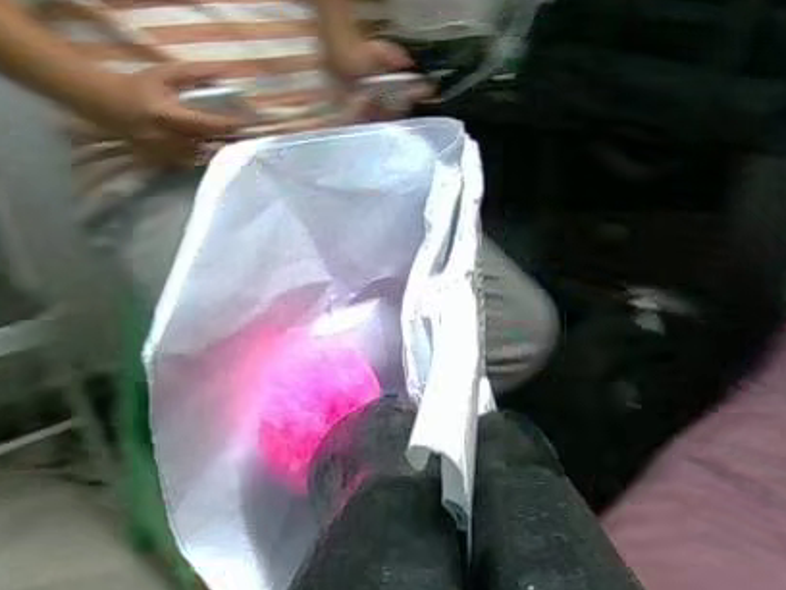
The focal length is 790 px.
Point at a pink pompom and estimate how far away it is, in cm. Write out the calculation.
Pixel: (316, 382)
Edge pixels: (262, 457), (349, 347)
Apparent size = √((349 - 262)² + (457 - 347)²) = 140 px
True size ≈ 2.2 cm
Depth = focal length × true size / apparent size = 790 × 2.2 / 140 = 12.4 cm
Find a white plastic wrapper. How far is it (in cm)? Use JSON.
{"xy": [334, 238], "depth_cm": 12.2}
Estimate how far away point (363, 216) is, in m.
0.121
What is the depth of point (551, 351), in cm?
93.6
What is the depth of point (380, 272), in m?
0.126
